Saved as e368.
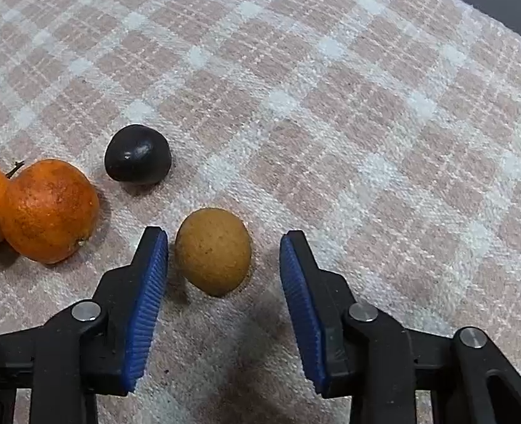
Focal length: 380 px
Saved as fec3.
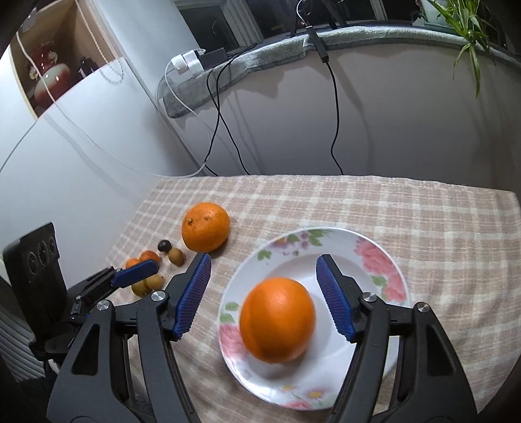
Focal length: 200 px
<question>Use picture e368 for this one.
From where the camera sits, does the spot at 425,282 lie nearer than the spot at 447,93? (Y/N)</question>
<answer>Y</answer>
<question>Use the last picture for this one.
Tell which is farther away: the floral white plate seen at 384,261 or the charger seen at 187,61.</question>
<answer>charger</answer>
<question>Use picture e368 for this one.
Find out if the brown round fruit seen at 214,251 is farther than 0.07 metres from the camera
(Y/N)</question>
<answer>Y</answer>
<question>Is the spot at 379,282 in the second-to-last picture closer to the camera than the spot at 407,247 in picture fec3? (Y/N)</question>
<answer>Y</answer>
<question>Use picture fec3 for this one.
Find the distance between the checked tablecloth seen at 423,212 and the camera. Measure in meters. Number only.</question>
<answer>0.187</answer>
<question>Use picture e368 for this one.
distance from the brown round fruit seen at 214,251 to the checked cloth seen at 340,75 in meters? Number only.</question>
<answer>0.093</answer>
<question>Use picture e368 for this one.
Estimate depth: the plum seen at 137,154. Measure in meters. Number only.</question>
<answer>0.128</answer>
